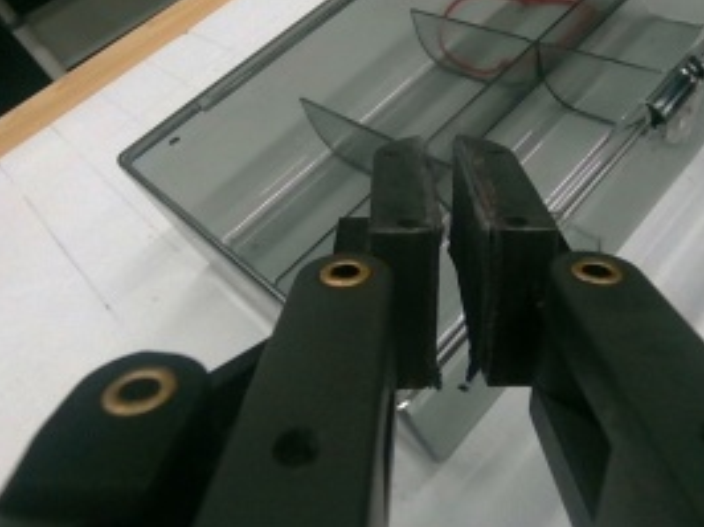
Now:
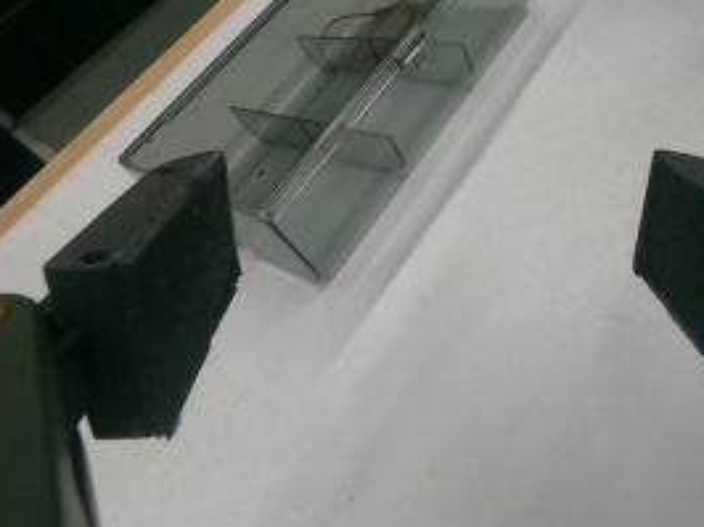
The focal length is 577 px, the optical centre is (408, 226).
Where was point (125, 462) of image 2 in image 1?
out of view
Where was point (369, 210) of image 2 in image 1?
hidden
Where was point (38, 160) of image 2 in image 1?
[37, 69]
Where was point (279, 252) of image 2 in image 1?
hidden
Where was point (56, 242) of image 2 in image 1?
[14, 228]
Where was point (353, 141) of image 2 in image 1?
hidden
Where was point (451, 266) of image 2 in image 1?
hidden
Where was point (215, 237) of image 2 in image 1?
on the gripper
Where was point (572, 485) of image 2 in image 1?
out of view
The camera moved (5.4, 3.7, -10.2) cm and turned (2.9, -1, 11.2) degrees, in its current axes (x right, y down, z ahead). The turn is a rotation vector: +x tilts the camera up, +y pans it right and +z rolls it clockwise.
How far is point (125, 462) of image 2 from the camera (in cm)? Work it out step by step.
Match in image 1: out of view, so can't triangulate
Depth ≈ 22.1 cm
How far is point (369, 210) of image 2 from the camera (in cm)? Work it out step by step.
Match in image 1: hidden, so can't triangulate
Depth ≈ 24.0 cm
